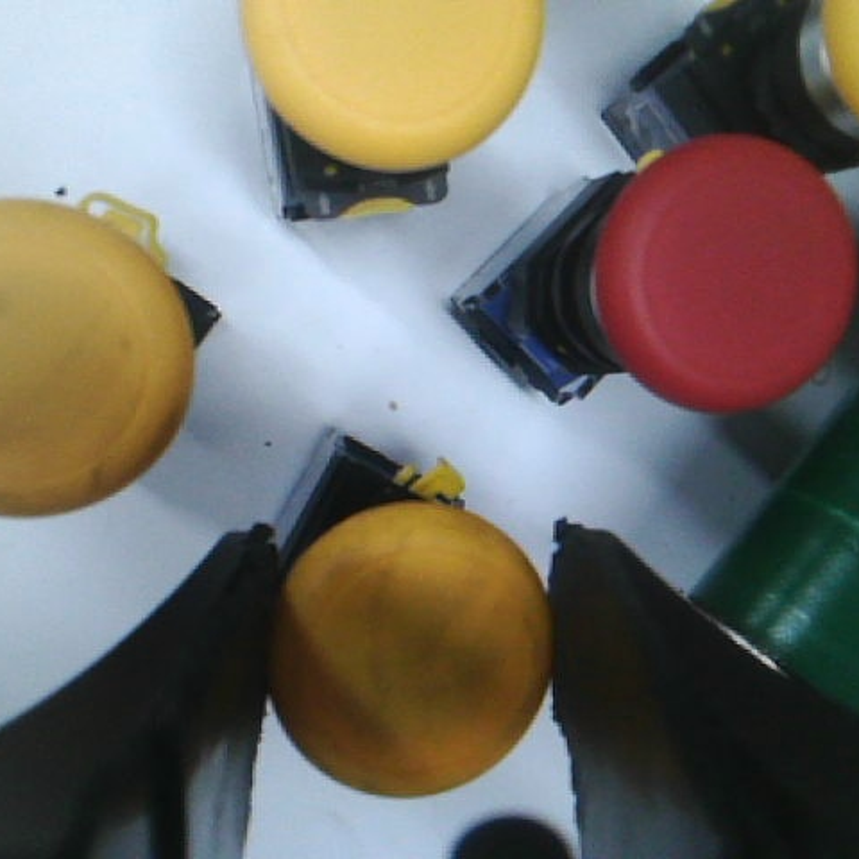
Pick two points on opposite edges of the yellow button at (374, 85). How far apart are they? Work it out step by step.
True size ≈ 3.3 cm
Edges: (263, 85), (525, 85)
Size in pixels = 525 − 263 = 262 px
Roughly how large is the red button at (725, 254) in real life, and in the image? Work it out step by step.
True size ≈ 3.8 cm
Edges: (725, 135), (725, 410)
Size in pixels = 410 − 135 = 275 px
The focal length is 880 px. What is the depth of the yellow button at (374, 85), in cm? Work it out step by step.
Depth = focal length × true size ÷ size in pixels = 880 × 3.3 ÷ 262 = 11.1 cm
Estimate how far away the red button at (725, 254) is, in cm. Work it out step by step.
Depth = focal length × true size ÷ size in pixels = 880 × 3.8 ÷ 275 = 12.2 cm
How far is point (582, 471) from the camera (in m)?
0.200
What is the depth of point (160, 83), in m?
0.176
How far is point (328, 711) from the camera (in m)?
0.114
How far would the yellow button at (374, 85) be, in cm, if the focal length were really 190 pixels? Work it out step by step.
Depth = focal length × true size ÷ size in pixels = 190 × 3.3 ÷ 262 = 2.4 cm
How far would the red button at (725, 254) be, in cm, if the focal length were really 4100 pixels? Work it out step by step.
Depth = focal length × true size ÷ size in pixels = 4100 × 3.8 ÷ 275 = 56.7 cm
